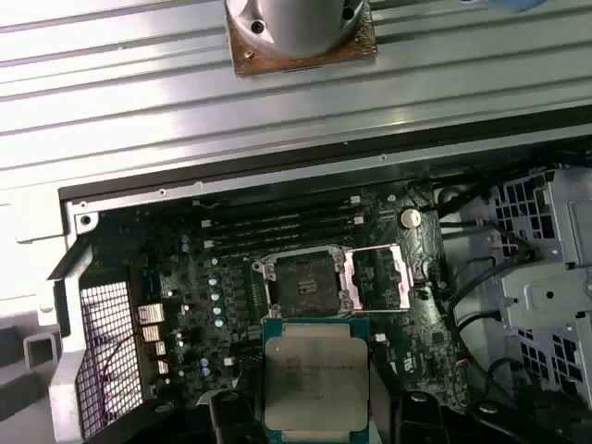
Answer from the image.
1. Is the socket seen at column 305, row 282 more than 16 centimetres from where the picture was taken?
Yep.
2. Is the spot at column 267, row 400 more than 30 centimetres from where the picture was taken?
Nope.
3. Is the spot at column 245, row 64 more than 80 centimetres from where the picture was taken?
Nope.
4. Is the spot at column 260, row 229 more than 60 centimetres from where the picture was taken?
Nope.
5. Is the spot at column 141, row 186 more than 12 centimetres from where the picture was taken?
Yep.
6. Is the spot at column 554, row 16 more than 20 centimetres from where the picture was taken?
Yep.
